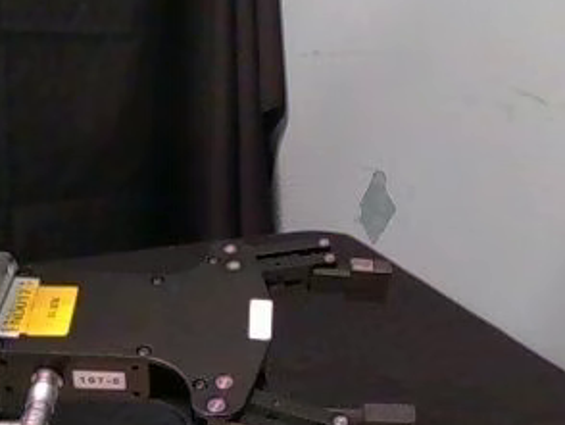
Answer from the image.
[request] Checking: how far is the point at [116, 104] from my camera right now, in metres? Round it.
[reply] 0.87
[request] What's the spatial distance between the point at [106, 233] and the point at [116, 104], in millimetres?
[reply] 148
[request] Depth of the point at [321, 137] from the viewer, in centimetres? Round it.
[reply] 83
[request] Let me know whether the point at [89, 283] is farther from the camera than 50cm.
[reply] No
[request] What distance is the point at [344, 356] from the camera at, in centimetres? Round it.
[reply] 53
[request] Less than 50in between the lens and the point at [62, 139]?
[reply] Yes
